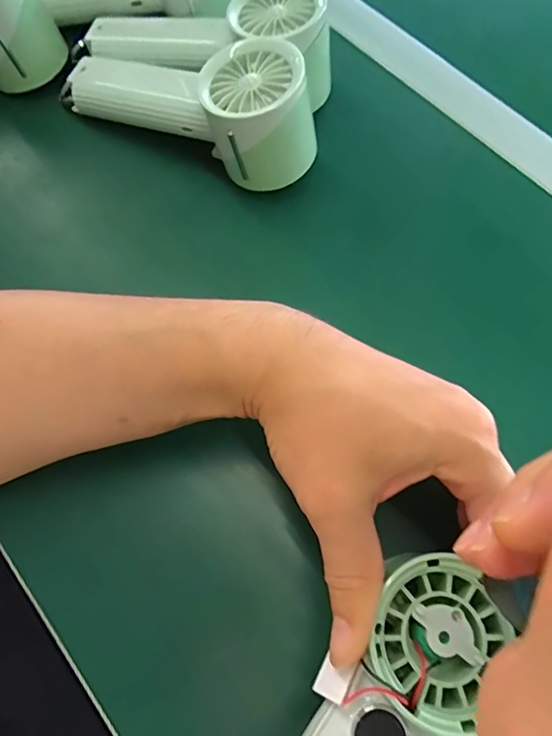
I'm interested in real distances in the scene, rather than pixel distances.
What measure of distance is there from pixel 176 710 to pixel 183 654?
0.102ft

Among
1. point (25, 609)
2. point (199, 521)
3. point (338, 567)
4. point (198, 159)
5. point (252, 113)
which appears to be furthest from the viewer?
point (25, 609)

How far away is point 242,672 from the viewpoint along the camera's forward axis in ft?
1.036

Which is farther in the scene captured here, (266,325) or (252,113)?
(252,113)

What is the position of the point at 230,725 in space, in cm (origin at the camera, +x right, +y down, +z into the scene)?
(-2.8, 22.0, 30.7)

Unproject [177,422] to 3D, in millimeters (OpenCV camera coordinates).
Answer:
(-46, 25, 233)

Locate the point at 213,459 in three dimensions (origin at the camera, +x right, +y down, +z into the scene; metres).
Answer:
(-0.037, 0.055, 0.298)

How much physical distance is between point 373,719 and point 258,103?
0.300 metres

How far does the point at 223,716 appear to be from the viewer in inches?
12.11

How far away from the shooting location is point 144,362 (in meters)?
0.204

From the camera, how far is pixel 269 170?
30.8 centimetres

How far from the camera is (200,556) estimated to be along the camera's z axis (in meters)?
0.313

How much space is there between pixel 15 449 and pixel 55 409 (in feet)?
0.102

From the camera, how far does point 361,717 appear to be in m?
0.193

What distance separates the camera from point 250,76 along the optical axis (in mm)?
284

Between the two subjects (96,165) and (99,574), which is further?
(96,165)

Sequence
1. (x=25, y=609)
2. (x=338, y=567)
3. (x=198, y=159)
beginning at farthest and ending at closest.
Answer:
1. (x=25, y=609)
2. (x=198, y=159)
3. (x=338, y=567)

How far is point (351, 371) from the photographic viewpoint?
0.192 metres

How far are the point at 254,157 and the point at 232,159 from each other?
0.015 m

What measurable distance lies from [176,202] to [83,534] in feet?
0.787

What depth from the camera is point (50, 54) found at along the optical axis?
37.9cm

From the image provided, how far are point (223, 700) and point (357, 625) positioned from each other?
0.175 m

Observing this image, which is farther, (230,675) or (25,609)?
(25,609)
